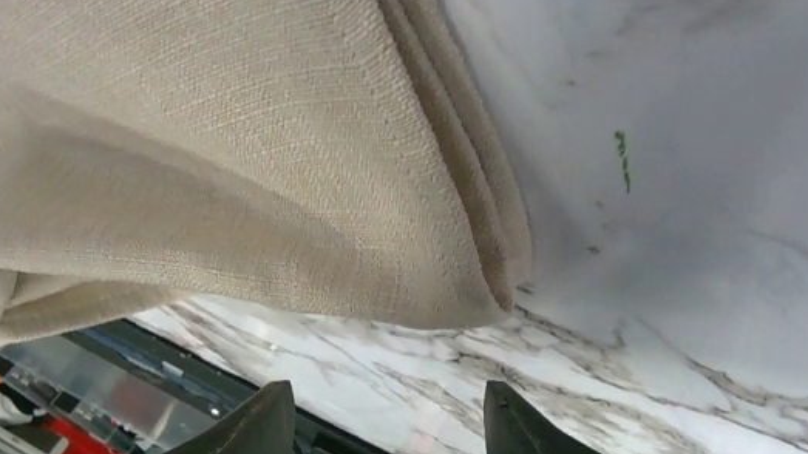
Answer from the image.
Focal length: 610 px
Measured sideways from the fingers, the position of the cloth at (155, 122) is 5 cm to the left.
In the gripper's forward direction, the gap from the tips to the cloth measures 5 cm.
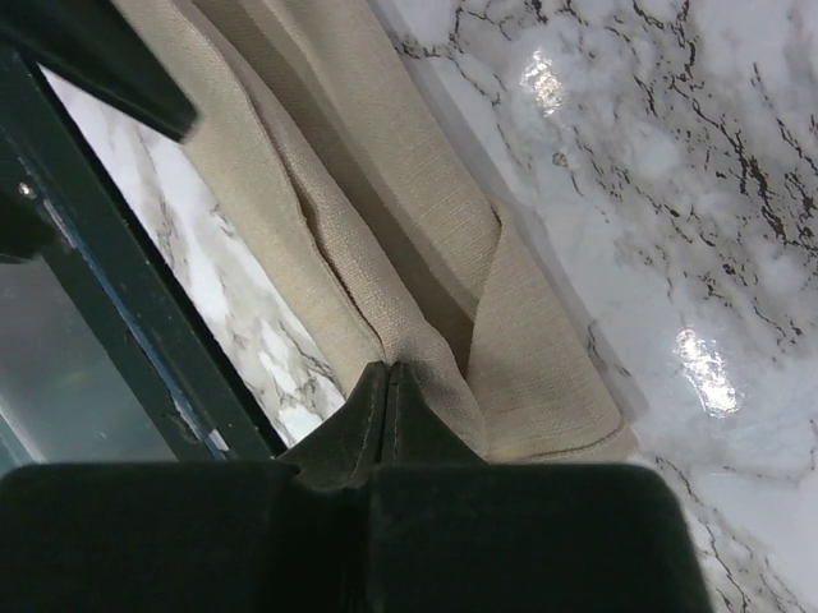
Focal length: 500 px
Measured sideways from the fingers, the position of the plain beige-tan cloth napkin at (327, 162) is 2 cm to the left.
In the gripper's forward direction, the gap from the tips to the plain beige-tan cloth napkin measures 6 cm.
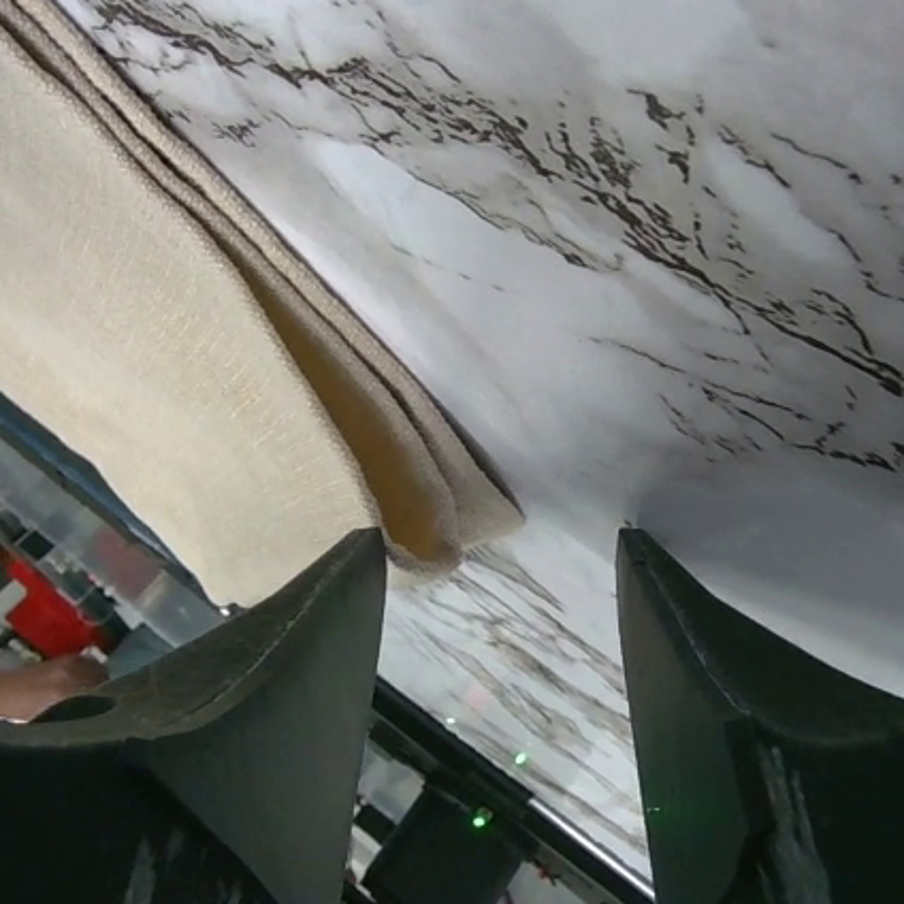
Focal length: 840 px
Measured sideways from the fingers, the position of the cloth at (26, 207) is 12 cm to the left.
In the gripper's forward direction, the gap from the tips to the cloth at (26, 207) measures 9 cm.
